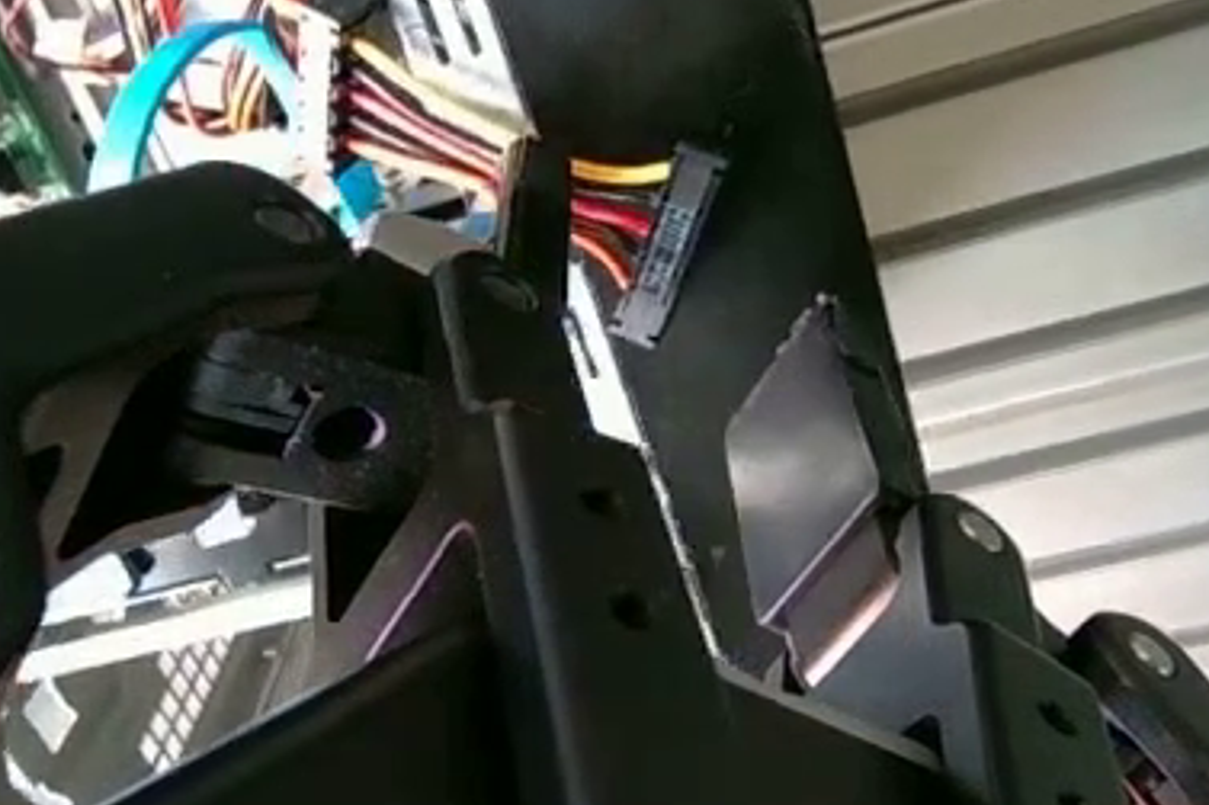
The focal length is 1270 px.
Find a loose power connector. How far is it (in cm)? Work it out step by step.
Location: (659, 242)
Edges: (634, 340), (706, 151)
Apparent size = sqrt((706 - 634)^2 + (340 - 151)^2) = 202 px
Real size: about 2.4 cm
Depth = focal length * real size / apparent size = 1270 * 2.4 / 202 = 15.1 cm
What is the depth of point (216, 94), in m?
0.279
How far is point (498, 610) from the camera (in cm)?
8.3
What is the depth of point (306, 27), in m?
0.149
